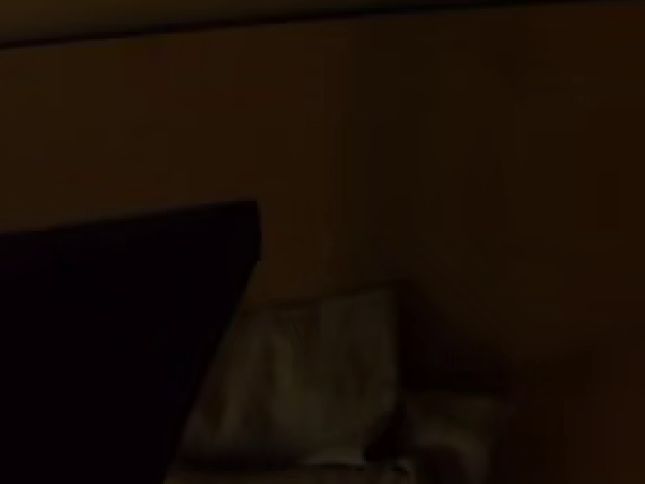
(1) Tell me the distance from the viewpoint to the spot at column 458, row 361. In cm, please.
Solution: From where the picture was taken, the spot at column 458, row 361 is about 35.9 centimeters away.
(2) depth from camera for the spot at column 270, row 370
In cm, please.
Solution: Measured from the camera, the spot at column 270, row 370 is 39.3 centimeters away.
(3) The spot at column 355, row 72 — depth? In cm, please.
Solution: The distance between the lens and the spot at column 355, row 72 is 42.6 centimeters.
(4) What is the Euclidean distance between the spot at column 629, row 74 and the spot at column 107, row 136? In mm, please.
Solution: Between the spot at column 629, row 74 and the spot at column 107, row 136, the distance is 388 millimeters.
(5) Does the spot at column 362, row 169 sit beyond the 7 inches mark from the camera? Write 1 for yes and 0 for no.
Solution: 1
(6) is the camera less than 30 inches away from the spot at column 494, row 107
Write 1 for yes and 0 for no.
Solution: 1
